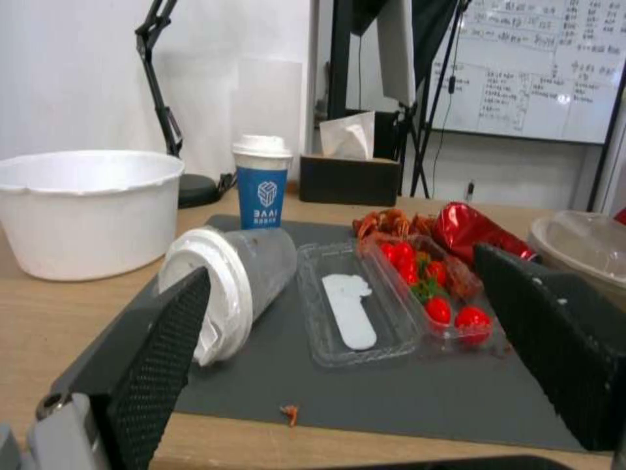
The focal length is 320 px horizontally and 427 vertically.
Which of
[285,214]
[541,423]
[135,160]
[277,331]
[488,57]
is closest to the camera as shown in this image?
[541,423]

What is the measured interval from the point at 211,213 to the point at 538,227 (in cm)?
54.3

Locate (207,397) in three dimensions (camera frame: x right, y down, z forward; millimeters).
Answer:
(-84, 95, 251)

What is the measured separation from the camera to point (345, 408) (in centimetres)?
25.0

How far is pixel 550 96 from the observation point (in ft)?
7.695

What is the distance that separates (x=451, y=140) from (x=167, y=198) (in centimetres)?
263.3

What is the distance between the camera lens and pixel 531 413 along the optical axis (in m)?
0.255

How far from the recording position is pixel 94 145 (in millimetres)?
824

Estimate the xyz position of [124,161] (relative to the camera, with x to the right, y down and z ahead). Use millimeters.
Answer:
(-317, -96, 532)

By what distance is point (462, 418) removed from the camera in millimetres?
248

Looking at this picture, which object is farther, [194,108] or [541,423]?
[194,108]

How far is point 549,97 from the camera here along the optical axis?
234.8 cm

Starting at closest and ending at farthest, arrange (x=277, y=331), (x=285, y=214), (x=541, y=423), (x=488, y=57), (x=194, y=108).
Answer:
(x=541, y=423)
(x=277, y=331)
(x=285, y=214)
(x=194, y=108)
(x=488, y=57)

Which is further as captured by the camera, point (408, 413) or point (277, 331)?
point (277, 331)

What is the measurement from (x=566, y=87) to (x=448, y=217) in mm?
2634

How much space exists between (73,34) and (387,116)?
202.1 cm

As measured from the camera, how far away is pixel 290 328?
0.333 metres

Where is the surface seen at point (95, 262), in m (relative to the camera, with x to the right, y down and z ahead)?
(-0.261, 0.022, 0.378)

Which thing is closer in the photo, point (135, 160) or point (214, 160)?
point (135, 160)

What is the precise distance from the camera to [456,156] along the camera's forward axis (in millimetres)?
2656

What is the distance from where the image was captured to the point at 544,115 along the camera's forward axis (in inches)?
93.83

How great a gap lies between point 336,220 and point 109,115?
0.628 meters
